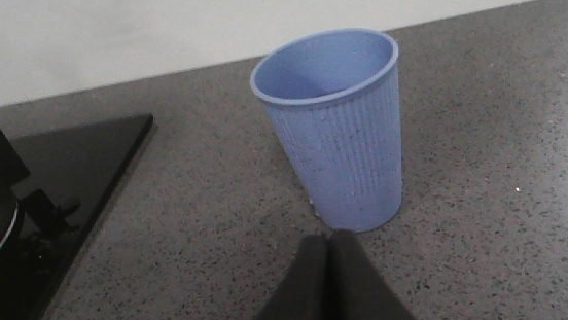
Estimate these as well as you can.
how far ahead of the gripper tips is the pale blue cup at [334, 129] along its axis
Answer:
13.7 centimetres.
